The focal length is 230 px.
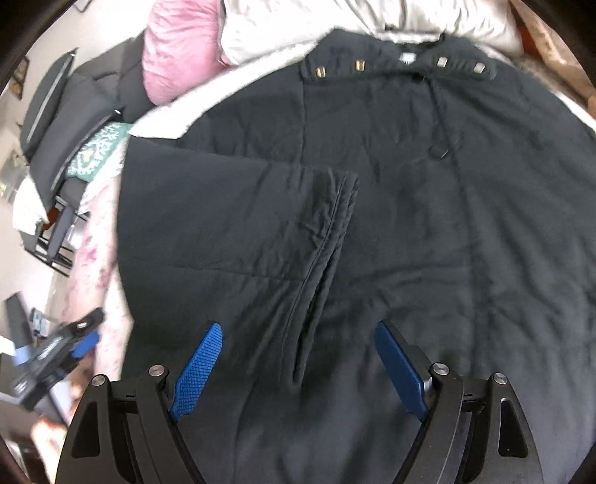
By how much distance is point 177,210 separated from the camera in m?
0.199

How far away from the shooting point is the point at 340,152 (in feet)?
0.540

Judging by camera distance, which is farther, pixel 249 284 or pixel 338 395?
pixel 249 284

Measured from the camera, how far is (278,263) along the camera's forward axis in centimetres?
16.1

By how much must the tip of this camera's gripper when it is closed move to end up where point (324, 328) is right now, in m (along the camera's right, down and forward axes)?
(0.014, 0.005, 0.007)

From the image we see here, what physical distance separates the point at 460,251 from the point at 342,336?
9.1 cm

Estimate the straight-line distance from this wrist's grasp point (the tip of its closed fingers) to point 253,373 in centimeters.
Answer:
5.1

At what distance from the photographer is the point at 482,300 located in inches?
4.14

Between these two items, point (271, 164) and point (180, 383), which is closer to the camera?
point (180, 383)

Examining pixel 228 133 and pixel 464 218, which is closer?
pixel 464 218

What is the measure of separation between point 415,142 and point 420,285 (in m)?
0.115

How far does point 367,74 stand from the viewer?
171mm

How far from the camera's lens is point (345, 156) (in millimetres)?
163

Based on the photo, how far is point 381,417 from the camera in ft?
0.332

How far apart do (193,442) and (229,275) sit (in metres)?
0.143

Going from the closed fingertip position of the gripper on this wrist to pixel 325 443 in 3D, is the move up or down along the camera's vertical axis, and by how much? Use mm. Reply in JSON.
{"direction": "down", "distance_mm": 71}

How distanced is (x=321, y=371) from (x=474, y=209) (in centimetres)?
14.6

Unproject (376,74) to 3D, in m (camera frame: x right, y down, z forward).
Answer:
(0.078, -0.189, 0.168)

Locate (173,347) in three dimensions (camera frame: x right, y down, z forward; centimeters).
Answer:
(-11.1, 7.7, 17.1)

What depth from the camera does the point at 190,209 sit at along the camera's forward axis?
0.639 ft

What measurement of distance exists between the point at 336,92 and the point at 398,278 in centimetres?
18.1

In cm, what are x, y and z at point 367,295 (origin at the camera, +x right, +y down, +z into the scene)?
(4.1, 2.1, 13.4)

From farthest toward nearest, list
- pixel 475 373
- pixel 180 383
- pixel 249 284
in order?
pixel 249 284 → pixel 475 373 → pixel 180 383

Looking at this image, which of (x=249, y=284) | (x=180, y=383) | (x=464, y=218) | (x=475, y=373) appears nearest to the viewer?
(x=180, y=383)

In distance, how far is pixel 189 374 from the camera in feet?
0.237

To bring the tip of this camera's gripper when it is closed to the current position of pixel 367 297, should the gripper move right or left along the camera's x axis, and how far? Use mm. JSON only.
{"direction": "right", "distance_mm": 40}

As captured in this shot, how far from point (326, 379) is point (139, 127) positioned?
36.87 inches
